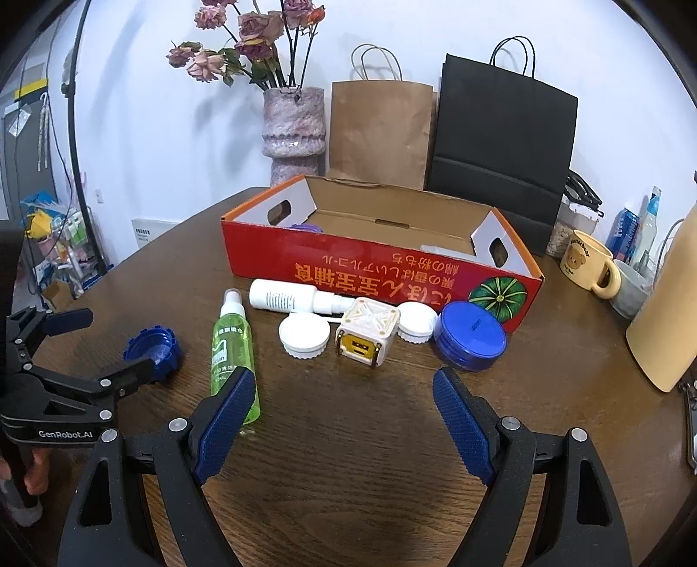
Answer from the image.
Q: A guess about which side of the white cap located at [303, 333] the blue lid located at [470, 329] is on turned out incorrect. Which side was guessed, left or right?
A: left
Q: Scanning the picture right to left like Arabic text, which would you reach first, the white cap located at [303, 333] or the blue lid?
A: the blue lid
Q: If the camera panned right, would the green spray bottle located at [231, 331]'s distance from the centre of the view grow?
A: yes
